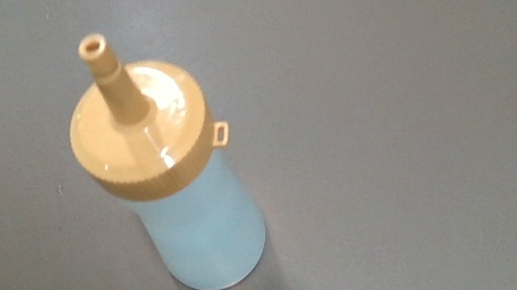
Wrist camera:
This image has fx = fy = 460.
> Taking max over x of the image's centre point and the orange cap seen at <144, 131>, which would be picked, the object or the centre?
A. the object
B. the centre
B.
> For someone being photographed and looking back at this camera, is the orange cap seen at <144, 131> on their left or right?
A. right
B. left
A.
